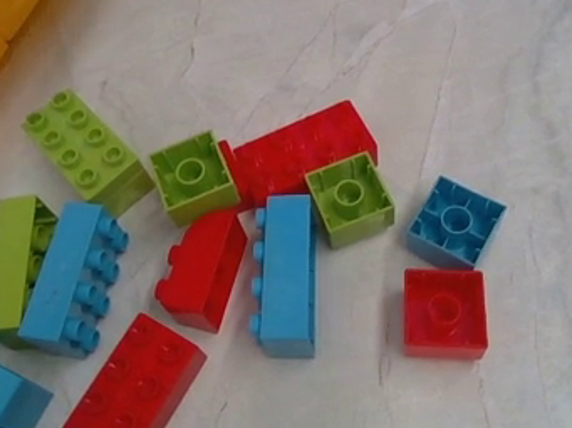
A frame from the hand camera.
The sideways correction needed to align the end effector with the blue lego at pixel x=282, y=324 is 0.2 cm right.
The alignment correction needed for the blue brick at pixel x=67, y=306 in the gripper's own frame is 8.8 cm left and 11.2 cm down.
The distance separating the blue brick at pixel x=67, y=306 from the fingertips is 20.8 cm.
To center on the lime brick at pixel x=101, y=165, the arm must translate left.
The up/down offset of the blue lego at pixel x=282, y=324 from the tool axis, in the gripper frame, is 10.8 cm down.
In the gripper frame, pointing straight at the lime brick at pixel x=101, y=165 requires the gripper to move down.
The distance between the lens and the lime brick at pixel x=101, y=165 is 31.6 cm.
